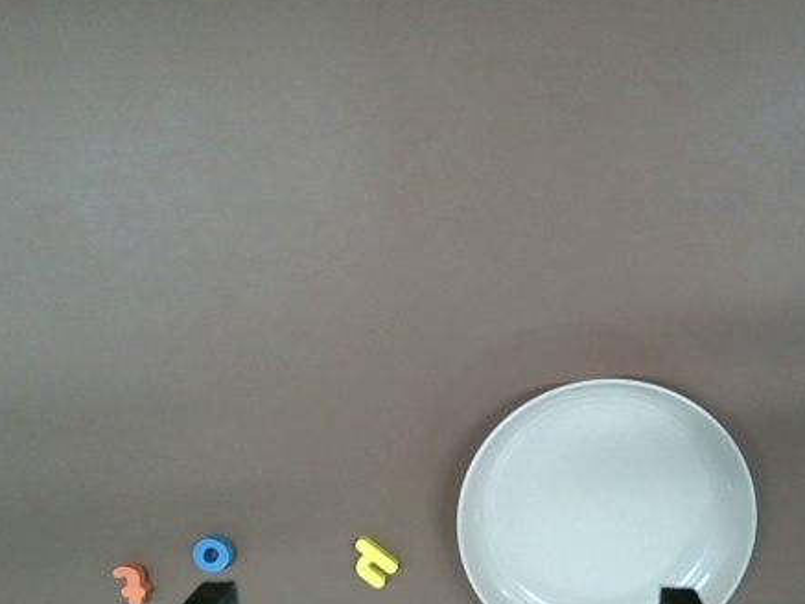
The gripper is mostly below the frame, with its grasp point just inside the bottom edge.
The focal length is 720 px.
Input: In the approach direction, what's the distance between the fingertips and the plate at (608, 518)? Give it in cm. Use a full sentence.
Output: Projected onto the approach axis, the distance from the fingertips to the plate at (608, 518) comes to 31.6 centimeters.
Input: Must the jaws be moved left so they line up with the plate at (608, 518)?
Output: No.
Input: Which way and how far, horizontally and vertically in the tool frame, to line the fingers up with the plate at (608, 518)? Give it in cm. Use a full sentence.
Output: The alignment correction needed for the plate at (608, 518) in the gripper's own frame is 8.7 centimeters right and 9.8 centimeters down.
